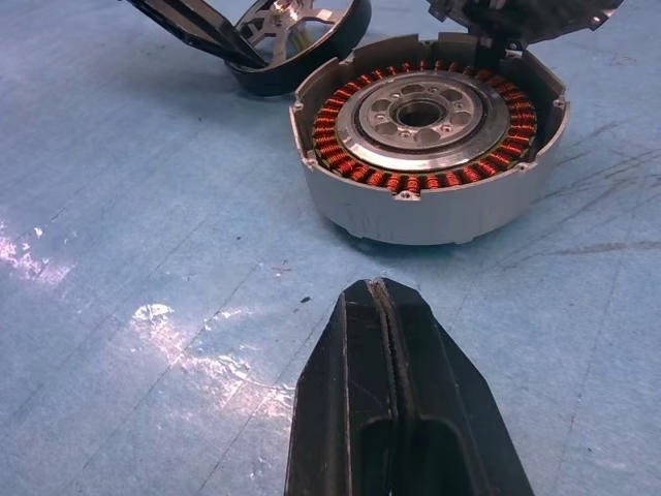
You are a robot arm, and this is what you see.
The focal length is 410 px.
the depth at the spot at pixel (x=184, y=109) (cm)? 22.6 centimetres
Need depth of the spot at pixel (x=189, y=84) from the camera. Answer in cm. 24.3 centimetres
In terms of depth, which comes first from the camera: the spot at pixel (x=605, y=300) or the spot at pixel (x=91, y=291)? the spot at pixel (x=605, y=300)
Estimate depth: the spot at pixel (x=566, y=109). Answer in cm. 12.7 centimetres
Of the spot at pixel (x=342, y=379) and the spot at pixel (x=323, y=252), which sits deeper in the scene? the spot at pixel (x=323, y=252)
